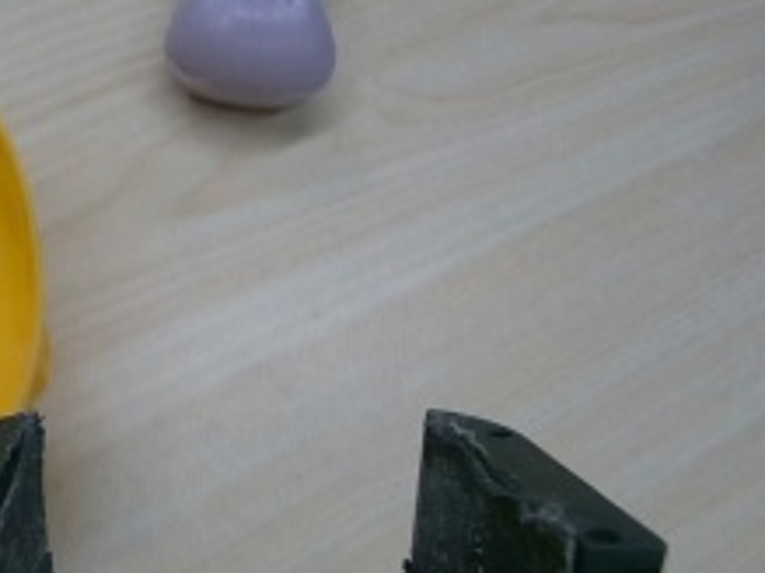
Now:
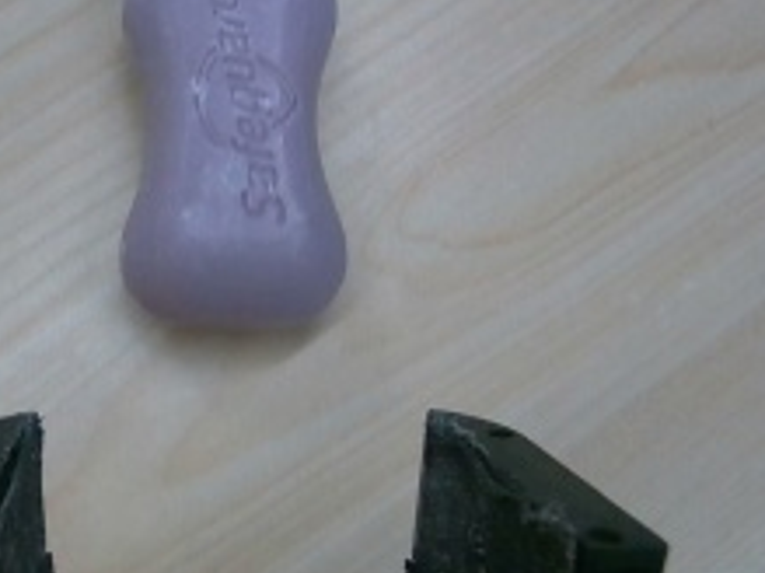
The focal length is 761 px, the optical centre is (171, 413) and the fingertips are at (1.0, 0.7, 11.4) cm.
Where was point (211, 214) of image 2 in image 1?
out of view
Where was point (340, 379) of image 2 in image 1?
[328, 167]
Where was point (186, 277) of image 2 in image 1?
[215, 34]
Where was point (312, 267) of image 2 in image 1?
[311, 38]
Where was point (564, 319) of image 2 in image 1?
[505, 154]
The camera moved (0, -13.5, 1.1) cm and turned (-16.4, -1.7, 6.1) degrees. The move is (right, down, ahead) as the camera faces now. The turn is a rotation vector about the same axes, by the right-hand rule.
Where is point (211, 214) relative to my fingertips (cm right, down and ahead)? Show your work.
Match in image 1: out of view, so can't triangulate
Depth ≈ 16.3 cm
Right of the camera = (x - centre x) * depth / focal length = (211 - 171) * 16.3 / 761 = 0.9 cm
Down from the camera = (y - centre y) * depth / focal length = (214 - 413) * 16.3 / 761 = -4.3 cm
From the fingertips = (right, down, depth) - fingertips = (0.9, -4.3, 16.3) - (1.0, 0.7, 11.4) = (-0.1, -5.0, 4.9) cm
If I closed now, would that point be between the fingertips? no
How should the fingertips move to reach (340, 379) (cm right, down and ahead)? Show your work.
Match in image 1: (328, 167)
Lens distortion: small
Without the rotation = (328, 167) rotated by (16.4, 1.7, -6.1) degrees = (334, -129)
Shift in y = -129 - 379 = -508 px
Pixels from centre = -129 - 413 = -542 px
Depth = (focal length * move down - pixels from centre * move ahead) / shift = (761 * (-13.5) - (-542) * 1.1) / (-508) = (-10273.5 - (-596.2)) / (-508) = -9677.3 / (-508) = 19.0 cm
Right of the camera = (x - centre x) * depth / focal length = (340 - 171) * 19.0 / 761 = 4.2 cm
Down from the camera = (y - centre y) * depth / focal length = (379 - 413) * 19.0 / 761 = -0.8 cm
From the fingertips = (right, down, depth) - fingertips = (4.2, -0.8, 19.0) - (1.0, 0.7, 11.4) = (3.2, -1.5, 7.6) cm
If I closed now, would that point be between the fingertips? no
